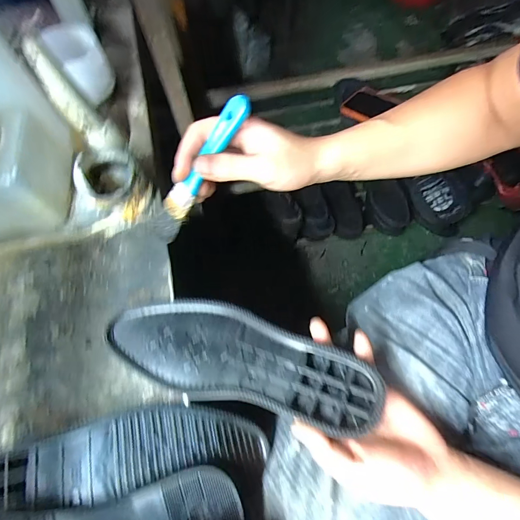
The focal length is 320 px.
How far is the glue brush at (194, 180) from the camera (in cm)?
30.7
